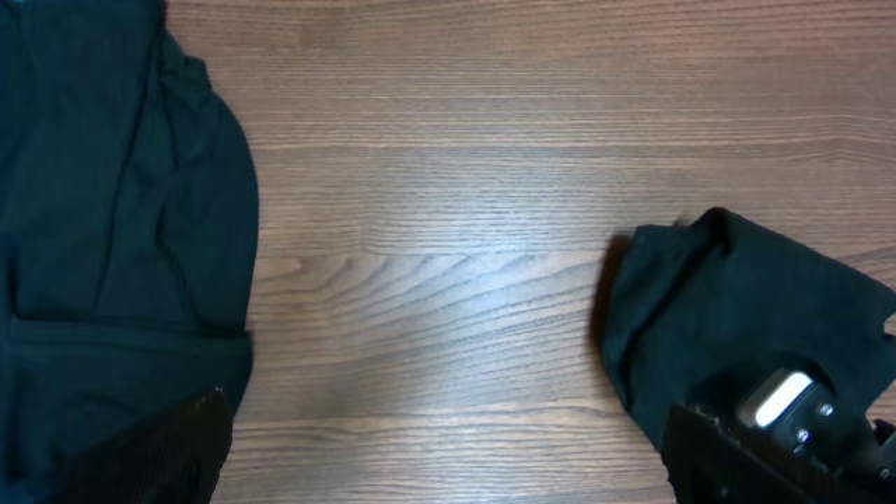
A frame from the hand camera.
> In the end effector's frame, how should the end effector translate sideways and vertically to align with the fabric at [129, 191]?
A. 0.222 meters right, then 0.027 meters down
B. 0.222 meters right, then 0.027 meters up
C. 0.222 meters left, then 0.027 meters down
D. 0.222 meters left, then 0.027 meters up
C
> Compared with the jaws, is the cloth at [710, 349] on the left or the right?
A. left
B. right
B
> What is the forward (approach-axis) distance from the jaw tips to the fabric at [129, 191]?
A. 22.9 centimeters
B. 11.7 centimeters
A
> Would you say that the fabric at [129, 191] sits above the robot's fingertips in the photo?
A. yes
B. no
A
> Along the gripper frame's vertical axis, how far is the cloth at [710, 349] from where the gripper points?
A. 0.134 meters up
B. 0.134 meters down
B
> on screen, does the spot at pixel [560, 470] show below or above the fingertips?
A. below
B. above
A
